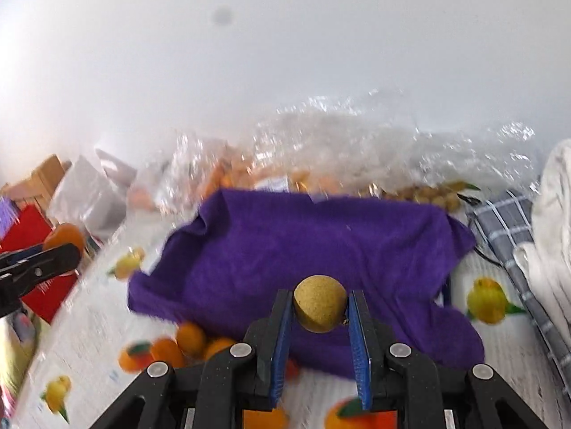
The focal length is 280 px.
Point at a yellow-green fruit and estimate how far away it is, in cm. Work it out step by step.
Location: (320, 296)
Edge pixels: (320, 275), (320, 332)
Apparent size = 332 - 275 = 57 px
True size ~ 2.5 cm
Distance from the camera = focal length * true size / apparent size = 280 * 2.5 / 57 = 12.3 cm
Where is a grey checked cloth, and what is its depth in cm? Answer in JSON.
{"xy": [496, 213], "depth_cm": 29.4}
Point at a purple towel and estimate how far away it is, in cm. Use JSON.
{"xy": [221, 270], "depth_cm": 32.0}
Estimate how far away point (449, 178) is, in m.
0.304
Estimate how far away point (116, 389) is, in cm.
20.1
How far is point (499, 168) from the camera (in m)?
0.260
